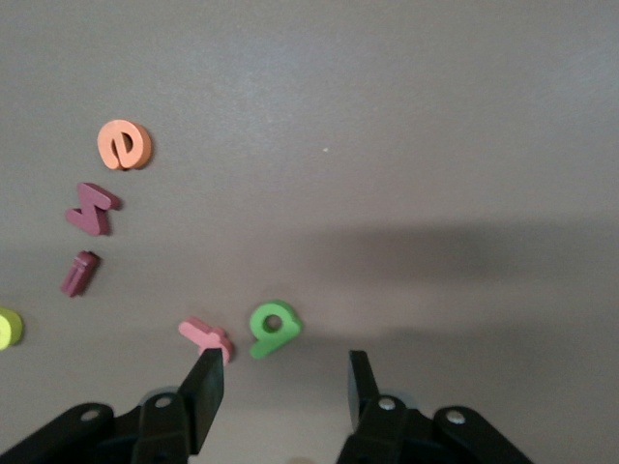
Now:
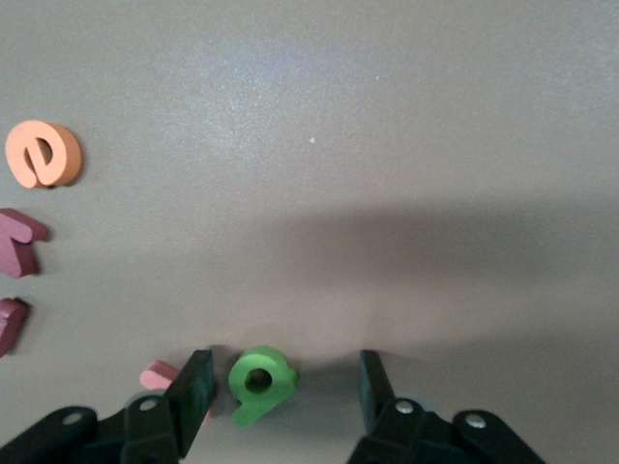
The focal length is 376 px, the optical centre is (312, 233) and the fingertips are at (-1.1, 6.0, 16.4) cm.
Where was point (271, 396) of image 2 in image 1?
[281, 336]
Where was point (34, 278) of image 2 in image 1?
[106, 238]
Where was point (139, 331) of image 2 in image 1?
[182, 284]
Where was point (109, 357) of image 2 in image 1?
[158, 303]
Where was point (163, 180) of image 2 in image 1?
[212, 170]
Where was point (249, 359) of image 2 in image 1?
[265, 307]
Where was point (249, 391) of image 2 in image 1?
[264, 331]
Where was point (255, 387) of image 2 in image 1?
[270, 328]
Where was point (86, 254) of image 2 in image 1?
[146, 223]
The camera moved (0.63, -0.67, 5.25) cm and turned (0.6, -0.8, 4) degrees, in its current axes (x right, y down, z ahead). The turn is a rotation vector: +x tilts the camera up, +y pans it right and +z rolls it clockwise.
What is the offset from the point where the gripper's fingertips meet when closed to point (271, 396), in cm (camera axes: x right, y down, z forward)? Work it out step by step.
Match in image 1: (281, 336)
Lens distortion: small
Without the rotation = (281, 336) rotated by (-0.6, 0.8, -4) degrees = (294, 342)
Shift in y = 342 - 396 = -54 px
Pixels from centre = 342 - 233 = 109 px
Depth = (focal length × move down - pixels from centre × move ahead) / shift = (376 × (-0.67) - 109 × 5.25) / (-54) = (-251.92 - 572.25) / (-54) = -824.17 / (-54) = 15.3 cm
Right of the camera = (x - centre x) × depth / focal length = (271 - 312) × 15.3 / 376 = -1.7 cm
Down from the camera = (y - centre y) × depth / focal length = (396 - 233) × 15.3 / 376 = 6.6 cm
From the fingertips = (right, down, depth) - fingertips = (-1.7, 6.6, 15.3) - (-1.1, 6.0, 16.4) = (-0.6, 0.6, -1.1) cm
Between the fingers? yes
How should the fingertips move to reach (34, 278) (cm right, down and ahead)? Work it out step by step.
Match in image 1: (106, 238)
Lens distortion: small
Without the rotation = (106, 238) rotated by (-0.6, 0.8, -4) degrees = (114, 256)
Shift in x = 114 - 34 = 80 px
Pixels from centre = 114 - 312 = -198 px
Depth = (focal length × move right - pixels from centre × move ahead) / shift = (376 × 0.63 - (-198) × 5.25) / 80 = (236.88 - (-1039.5)) / 80 = 1276.38 / 80 = 16.0 cm
Right of the camera ≈ -12.0 cm
Down from the camera ≈ 2.0 cm
From the fingertips = (right, down, depth) - fingertips = (-12.0, 2.0, 16.0) - (-1.1, 6.0, 16.4) = (-10.9, -4.0, -0.4) cm
Between the fingers? no
